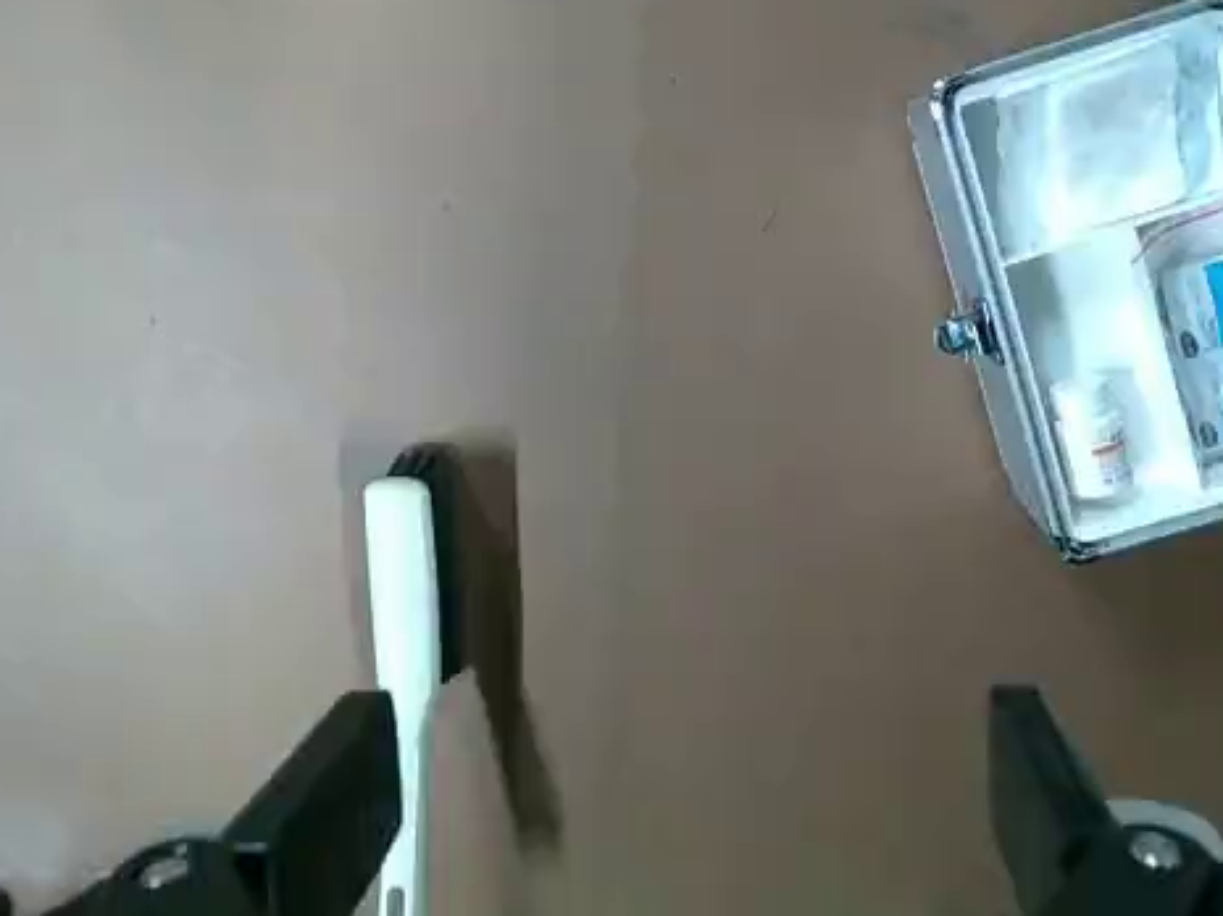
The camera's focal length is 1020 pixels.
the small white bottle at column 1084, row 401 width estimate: 3.3 cm
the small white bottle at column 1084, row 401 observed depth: 50.6 cm
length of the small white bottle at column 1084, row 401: 6.1 cm
